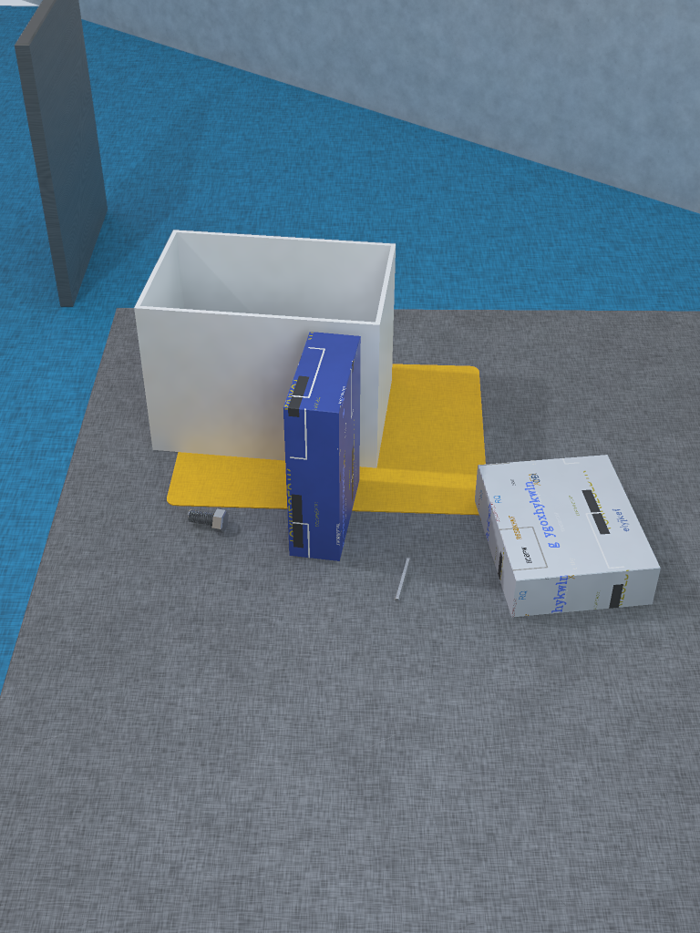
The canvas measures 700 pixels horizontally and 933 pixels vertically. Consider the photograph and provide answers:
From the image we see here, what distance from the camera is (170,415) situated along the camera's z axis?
60.97 inches

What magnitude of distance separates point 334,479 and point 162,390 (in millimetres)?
306

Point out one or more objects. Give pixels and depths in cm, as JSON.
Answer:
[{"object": "box", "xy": [323, 445], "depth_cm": 131.5}]

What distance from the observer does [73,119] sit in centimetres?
353.4

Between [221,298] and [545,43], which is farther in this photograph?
[545,43]

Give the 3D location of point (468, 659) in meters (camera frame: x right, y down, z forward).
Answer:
(0.129, 0.211, 1.307)

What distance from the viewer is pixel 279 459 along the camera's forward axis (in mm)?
1572

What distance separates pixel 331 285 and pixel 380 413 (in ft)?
0.662

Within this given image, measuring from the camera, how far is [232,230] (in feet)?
12.885

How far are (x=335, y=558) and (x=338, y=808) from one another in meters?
0.344

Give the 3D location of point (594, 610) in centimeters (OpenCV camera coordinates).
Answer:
(28.0, 16.5, 136.4)

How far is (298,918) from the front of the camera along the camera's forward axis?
3.506 feet

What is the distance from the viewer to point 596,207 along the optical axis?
13.311 ft

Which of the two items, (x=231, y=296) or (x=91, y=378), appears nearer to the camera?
(x=231, y=296)

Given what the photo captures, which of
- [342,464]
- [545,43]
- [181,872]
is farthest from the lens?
[545,43]

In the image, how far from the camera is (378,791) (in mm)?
1174

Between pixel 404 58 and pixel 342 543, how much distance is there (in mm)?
3449

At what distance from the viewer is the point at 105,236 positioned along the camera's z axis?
12.769 ft
